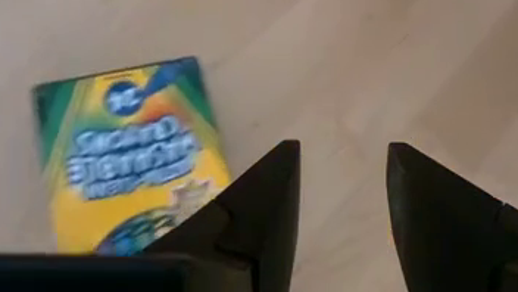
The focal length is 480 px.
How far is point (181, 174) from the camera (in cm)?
20.6
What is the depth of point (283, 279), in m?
0.080
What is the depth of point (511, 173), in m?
0.278
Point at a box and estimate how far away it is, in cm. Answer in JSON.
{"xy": [124, 155], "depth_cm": 20.0}
